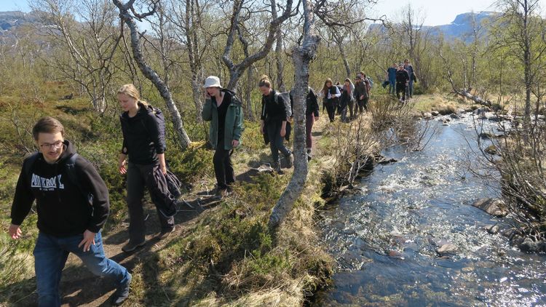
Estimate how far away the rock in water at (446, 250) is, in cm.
520.7
